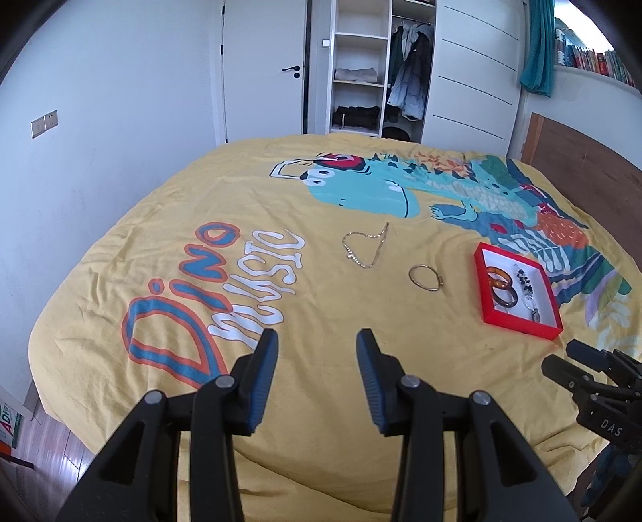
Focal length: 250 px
distance camera pixel (420, 85)
In meters, please. Just the number.

1.19

So how far away from us is pixel (441, 337) in this picture? In meters, please. Just the number.

0.34

Give the depth of pixel (236, 298) relative to the camera. In meters, please. Just the number.

0.37

Compute the depth of pixel (175, 211) in camera coordinates. In meters, please. Just the number.

0.59

Note to self: check how much farther pixel (427, 136) is from the camera than pixel (506, 295). In meters, please. Just the number.

0.98

What depth would a depth sensor at the camera report for pixel (165, 247)? In meters, please. Just the number.

0.47

